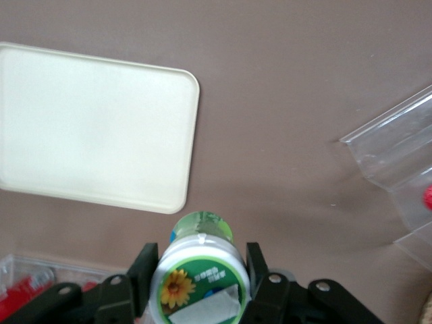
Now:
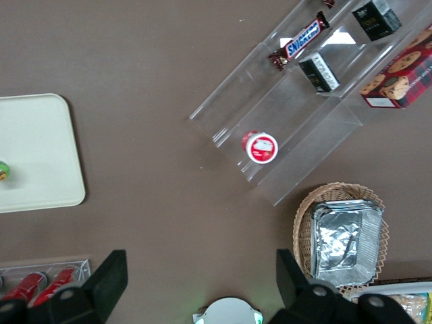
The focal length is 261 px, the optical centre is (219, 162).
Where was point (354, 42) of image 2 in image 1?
out of view
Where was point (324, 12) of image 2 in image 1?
out of view
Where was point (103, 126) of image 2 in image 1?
[232, 125]
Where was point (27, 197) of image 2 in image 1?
[112, 188]
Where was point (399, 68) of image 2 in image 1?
out of view
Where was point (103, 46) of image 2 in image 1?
[264, 29]
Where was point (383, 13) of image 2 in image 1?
out of view
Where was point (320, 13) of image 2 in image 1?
out of view
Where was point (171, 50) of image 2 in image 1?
[345, 54]
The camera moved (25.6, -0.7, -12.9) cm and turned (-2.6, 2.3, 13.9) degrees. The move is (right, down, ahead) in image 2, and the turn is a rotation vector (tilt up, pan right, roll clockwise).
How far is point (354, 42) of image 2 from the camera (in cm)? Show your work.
In image 1: out of view, so can't triangulate
Estimated depth ≈ 59.0 cm
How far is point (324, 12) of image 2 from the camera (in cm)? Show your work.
In image 1: out of view, so can't triangulate
Estimated depth ≈ 57.8 cm
